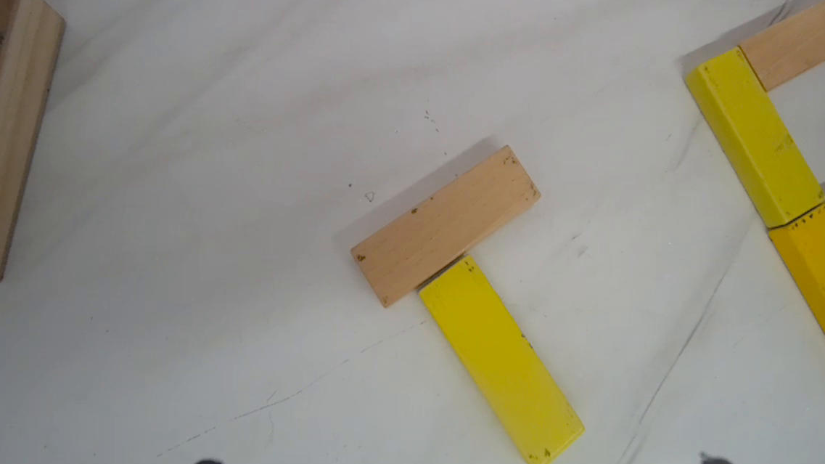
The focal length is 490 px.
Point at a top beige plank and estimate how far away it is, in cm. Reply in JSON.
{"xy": [810, 35], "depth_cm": 27.3}
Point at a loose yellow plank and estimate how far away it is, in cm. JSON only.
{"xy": [502, 363], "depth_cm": 21.7}
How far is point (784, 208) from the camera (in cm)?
25.0
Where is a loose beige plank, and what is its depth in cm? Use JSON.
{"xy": [445, 227], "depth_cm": 22.5}
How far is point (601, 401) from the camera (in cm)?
23.3
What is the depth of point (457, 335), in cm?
21.7
